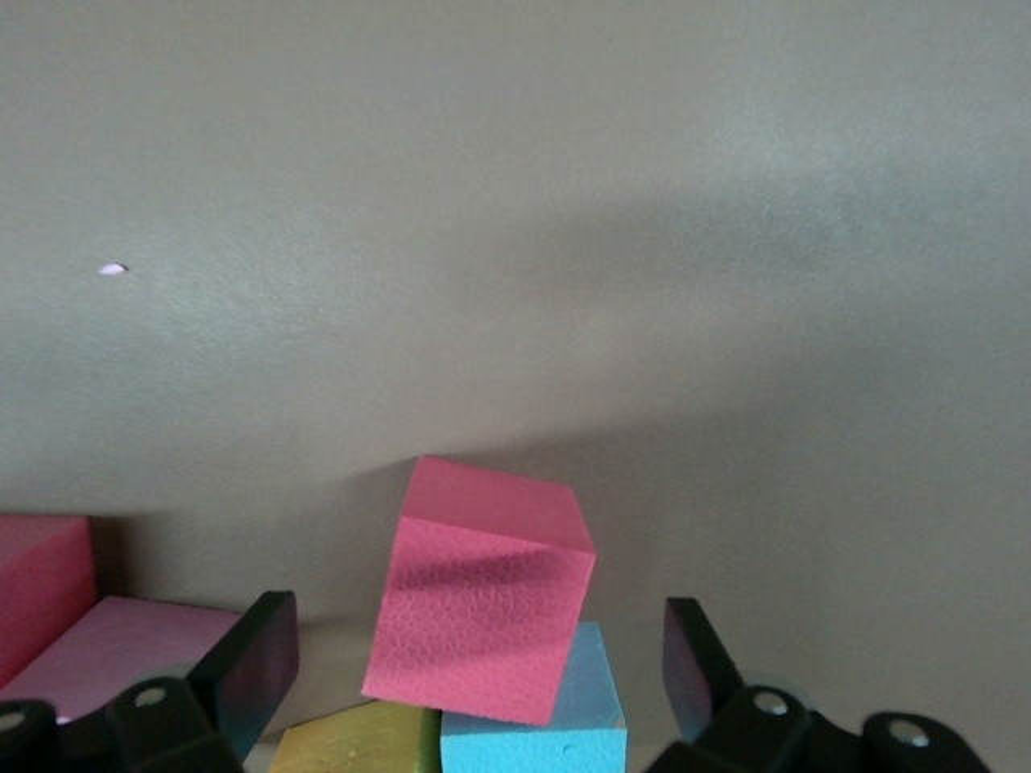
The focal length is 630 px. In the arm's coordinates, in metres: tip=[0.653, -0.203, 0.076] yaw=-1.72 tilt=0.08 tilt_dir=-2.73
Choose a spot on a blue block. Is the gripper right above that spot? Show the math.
Blue block: pixel (542, 751)
Spot straight below the gripper: (482, 590)
Error right in the image ≈ 0.018 m
Error up in the image ≈ -0.056 m
Image right, in the arm's axes = (cos(yaw), sin(yaw)) = (cos(-1.72), sin(-1.72)) = (-0.149, -0.989)
Image up, in the arm's axes = (-sin(yaw), cos(yaw)) = (0.989, -0.149)
Move = error right × image right + error up × image up = 0.018 × (-0.149, -0.989) + (-0.056) × (0.989, -0.149) = (-0.058, -0.009) m
New position = tip + move = (0.653, -0.203) + (-0.058, -0.009) = (0.595, -0.212) m
Length of the move = √((-0.058)² + (-0.009)²) = 0.059 m
Lined up (within 0.02 m)? 0.059 ≥ 0.02, so no
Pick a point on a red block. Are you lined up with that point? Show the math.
Red block: pixel (484, 611)
Spot straight below the gripper: (482, 590)
Error right in the image ≈ 0.001 m
Error up in the image ≈ -0.006 m
Image right, in the arm's axes = (cos(yaw), sin(yaw)) = (cos(-1.72), sin(-1.72)) = (-0.149, -0.989)
Image up, in the arm's axes = (-sin(yaw), cos(yaw)) = (0.989, -0.149)
Move = error right × image right + error up × image up = 0.001 × (-0.149, -0.989) + (-0.006) × (0.989, -0.149) = (-0.006, 0.000) m
New position = tip + move = (0.653, -0.203) + (-0.006, 0.000) = (0.647, -0.203) m
Length of the move = √((-0.006)² + 0.000²) = 0.006 m
Lined up (within 0.02 m)? 0.006 < 0.02, so yes
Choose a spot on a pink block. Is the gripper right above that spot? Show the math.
Pink block: pixel (115, 644)
Spot straight below the gripper: (482, 590)
Error right in the image ≈ -0.132 m
Error up in the image ≈ -0.033 m
Image right, in the arm's axes = (cos(yaw), sin(yaw)) = (cos(-1.72), sin(-1.72)) = (-0.149, -0.989)
Image up, in the arm's axes = (-sin(yaw), cos(yaw)) = (0.989, -0.149)
Move = error right × image right + error up × image up = -0.132 × (-0.149, -0.989) + (-0.033) × (0.989, -0.149) = (-0.013, 0.135) m
New position = tip + move = (0.653, -0.203) + (-0.013, 0.135) = (0.640, -0.068) m
Length of the move = √((-0.013)² + 0.135²) = 0.136 m
Lined up (within 0.02 m)? 0.136 ≥ 0.02, so no
